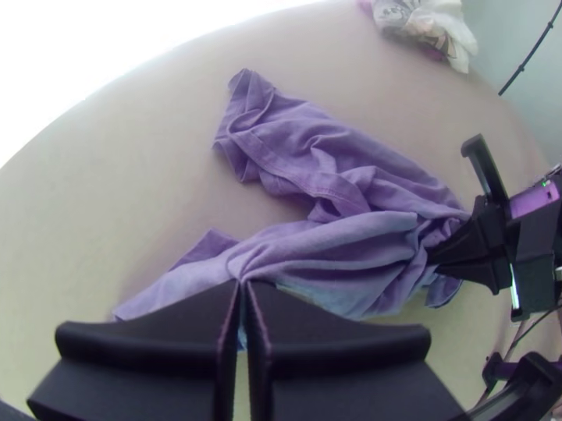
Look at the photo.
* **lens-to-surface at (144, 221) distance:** 27.2 cm
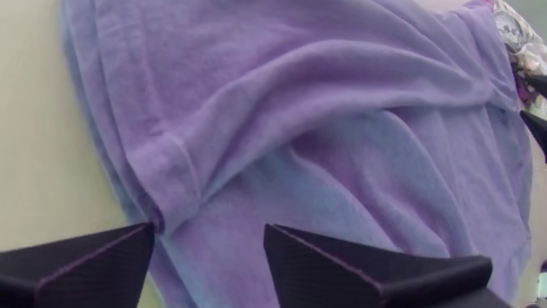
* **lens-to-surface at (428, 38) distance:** 25.2 cm
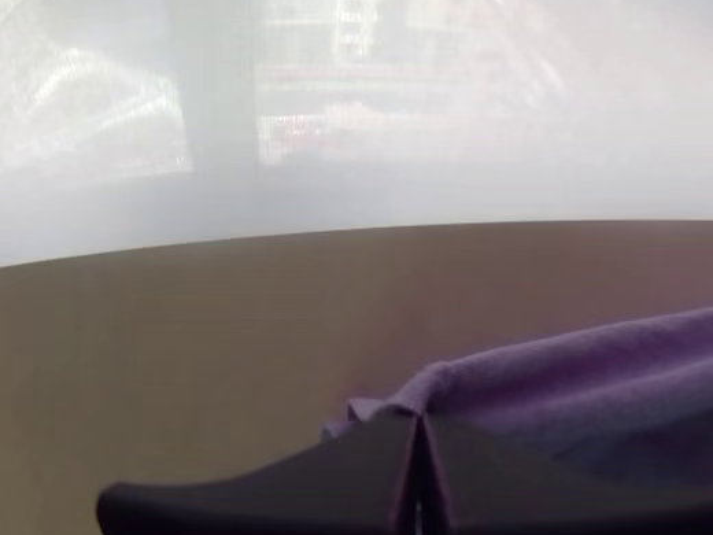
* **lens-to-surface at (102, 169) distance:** 49.2 cm
